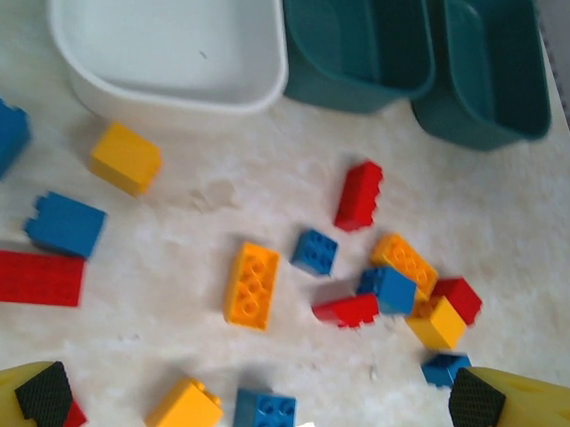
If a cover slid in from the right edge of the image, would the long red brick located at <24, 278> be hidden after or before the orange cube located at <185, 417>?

After.

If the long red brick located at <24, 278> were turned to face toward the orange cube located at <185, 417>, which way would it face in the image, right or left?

Right.

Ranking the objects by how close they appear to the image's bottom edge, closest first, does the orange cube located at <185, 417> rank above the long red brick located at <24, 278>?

Yes.

